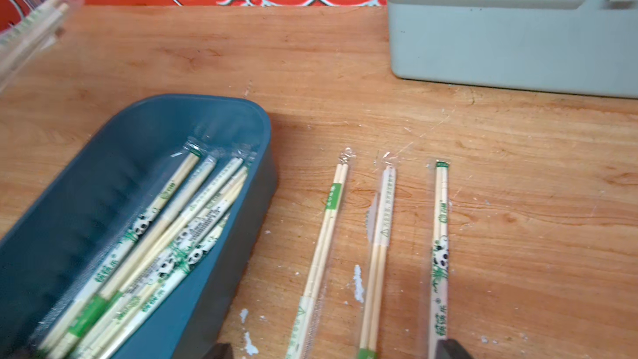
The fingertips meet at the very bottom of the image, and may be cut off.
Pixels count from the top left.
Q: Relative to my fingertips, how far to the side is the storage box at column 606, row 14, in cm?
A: Right: 21.6cm.
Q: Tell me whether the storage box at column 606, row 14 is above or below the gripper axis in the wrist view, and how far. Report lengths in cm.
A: Up: 10.0cm.
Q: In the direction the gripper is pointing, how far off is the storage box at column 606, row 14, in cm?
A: 20.7cm.
